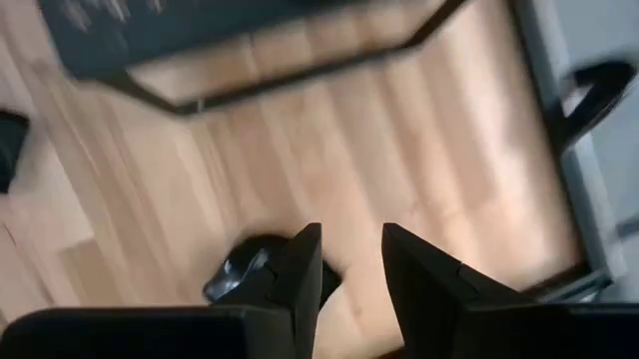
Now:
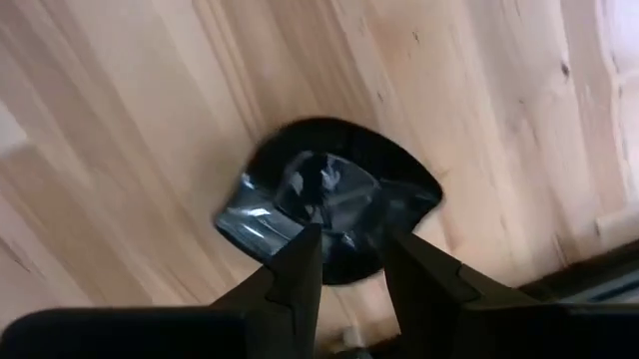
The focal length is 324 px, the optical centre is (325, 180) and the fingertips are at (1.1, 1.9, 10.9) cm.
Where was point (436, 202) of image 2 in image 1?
[340, 284]
